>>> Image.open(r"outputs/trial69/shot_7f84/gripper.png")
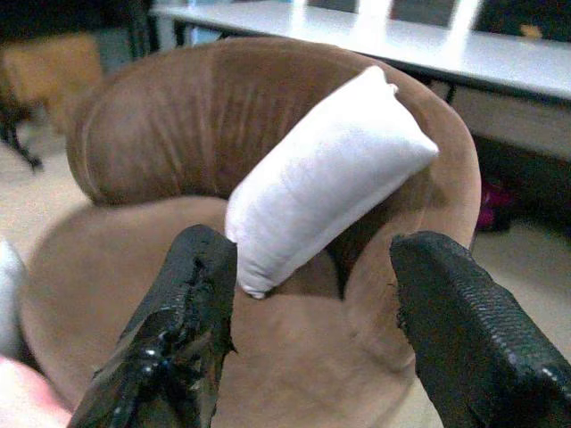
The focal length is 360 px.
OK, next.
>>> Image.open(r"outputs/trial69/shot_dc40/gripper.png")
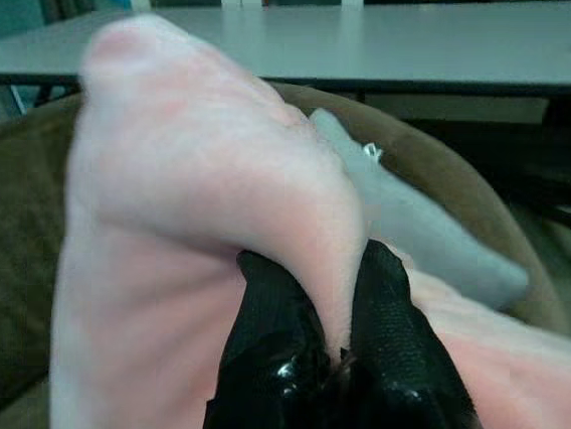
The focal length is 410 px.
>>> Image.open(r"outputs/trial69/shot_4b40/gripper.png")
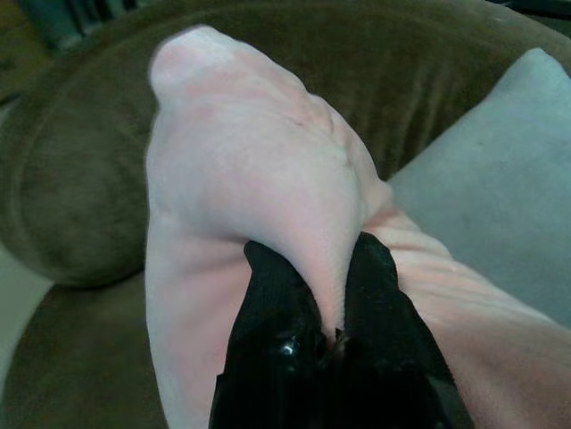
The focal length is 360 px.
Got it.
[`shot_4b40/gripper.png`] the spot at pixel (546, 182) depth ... 278 millimetres.
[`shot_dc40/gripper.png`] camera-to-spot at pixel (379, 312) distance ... 61 millimetres.
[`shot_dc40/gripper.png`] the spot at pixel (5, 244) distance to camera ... 541 millimetres.
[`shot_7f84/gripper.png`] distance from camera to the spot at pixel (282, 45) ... 826 millimetres.
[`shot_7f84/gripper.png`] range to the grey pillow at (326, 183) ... 545 millimetres.
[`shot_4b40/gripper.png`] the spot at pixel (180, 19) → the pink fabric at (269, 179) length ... 477 millimetres.
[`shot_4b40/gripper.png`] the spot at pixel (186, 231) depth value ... 110 millimetres.
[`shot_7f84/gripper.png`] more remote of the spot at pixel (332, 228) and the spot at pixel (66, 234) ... The spot at pixel (66, 234).
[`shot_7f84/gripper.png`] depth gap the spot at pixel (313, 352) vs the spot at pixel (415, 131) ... 80 millimetres.
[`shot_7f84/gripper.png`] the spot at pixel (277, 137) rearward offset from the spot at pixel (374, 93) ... 228 millimetres.
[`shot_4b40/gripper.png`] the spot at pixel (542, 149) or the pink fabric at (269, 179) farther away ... The spot at pixel (542, 149).
